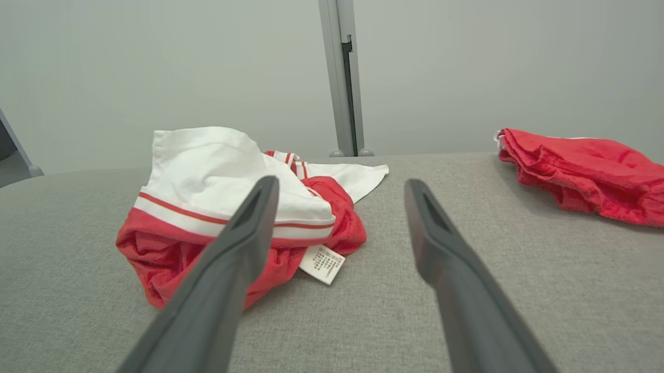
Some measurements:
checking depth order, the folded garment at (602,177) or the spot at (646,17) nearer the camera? The folded garment at (602,177) is the nearer one.
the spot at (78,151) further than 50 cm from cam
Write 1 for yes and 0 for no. 1
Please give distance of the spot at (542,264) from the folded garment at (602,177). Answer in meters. approx 0.104 m
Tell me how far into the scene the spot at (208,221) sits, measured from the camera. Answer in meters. It's 0.214 m away.
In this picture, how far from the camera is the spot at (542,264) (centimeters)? It's 24.0 cm away.
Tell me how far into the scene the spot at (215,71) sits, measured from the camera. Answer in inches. Somewhere near 28.0 in.
